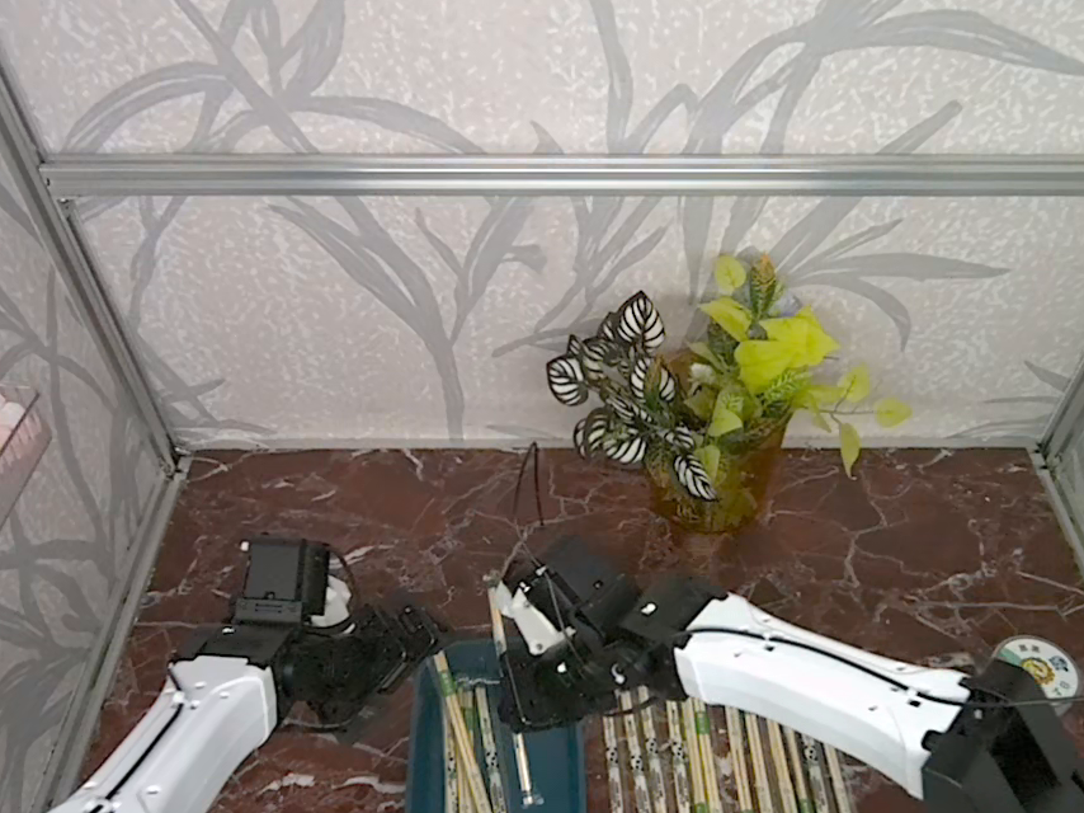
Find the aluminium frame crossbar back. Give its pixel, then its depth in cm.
(71, 178), 94.4 cm
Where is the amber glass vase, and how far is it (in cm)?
(741, 468), 118.3 cm
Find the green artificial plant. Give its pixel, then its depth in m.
(750, 362), 0.978 m
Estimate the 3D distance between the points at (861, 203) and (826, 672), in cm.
65.3
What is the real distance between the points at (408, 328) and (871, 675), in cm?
76.6
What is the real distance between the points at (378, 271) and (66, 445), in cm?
40.4
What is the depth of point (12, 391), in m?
0.785
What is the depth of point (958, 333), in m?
1.148
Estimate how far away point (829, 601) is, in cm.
107.6
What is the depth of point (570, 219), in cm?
102.3
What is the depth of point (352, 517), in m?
1.155
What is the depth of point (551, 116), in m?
0.938
